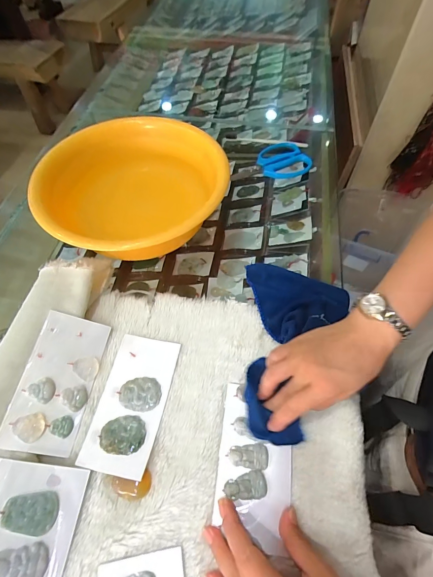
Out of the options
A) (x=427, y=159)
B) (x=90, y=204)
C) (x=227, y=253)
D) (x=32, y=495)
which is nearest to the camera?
(x=32, y=495)

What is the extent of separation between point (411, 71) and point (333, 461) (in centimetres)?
111.2

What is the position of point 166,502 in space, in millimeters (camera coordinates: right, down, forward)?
(-50, 215, 317)

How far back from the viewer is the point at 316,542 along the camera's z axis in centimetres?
30.2

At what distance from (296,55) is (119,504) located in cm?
119.3

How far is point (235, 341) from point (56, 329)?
0.225m

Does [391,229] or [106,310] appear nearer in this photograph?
[106,310]

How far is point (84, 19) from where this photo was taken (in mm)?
1850

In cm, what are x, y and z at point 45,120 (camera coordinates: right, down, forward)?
(-109.0, -107.4, 200.8)

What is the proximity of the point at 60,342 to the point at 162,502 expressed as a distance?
21.5 centimetres

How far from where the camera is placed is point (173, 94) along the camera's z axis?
36.23 inches

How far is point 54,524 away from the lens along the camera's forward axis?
30.6cm

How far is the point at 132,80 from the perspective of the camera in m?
0.965

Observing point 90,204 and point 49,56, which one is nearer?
point 90,204

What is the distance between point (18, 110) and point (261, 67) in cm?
190.5

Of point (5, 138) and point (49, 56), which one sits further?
point (5, 138)

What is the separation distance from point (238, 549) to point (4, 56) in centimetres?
230.5

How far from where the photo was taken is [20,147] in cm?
202.1

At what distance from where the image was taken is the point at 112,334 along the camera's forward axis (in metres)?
0.420

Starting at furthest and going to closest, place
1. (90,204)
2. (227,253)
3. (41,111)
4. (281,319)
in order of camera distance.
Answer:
(41,111), (227,253), (90,204), (281,319)

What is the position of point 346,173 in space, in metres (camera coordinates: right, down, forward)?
(0.486, -0.431, 1.177)

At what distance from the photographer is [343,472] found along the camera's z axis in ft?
1.092

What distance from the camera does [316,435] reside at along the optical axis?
353 millimetres
